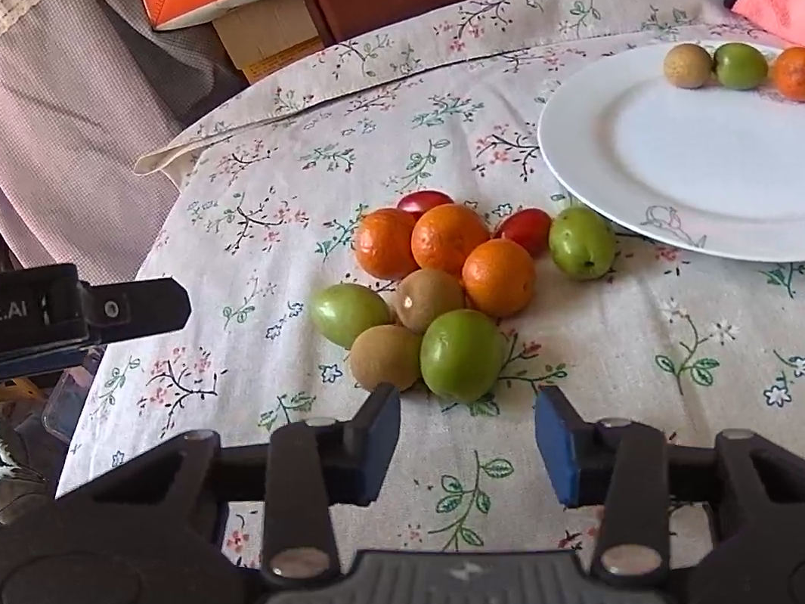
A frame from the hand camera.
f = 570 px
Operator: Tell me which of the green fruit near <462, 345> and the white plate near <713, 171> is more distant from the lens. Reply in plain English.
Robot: The white plate, by depth.
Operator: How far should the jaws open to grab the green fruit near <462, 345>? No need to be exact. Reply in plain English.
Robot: Approximately 3 centimetres.
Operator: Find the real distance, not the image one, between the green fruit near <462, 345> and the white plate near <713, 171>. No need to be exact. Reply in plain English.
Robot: My estimate is 15 centimetres.
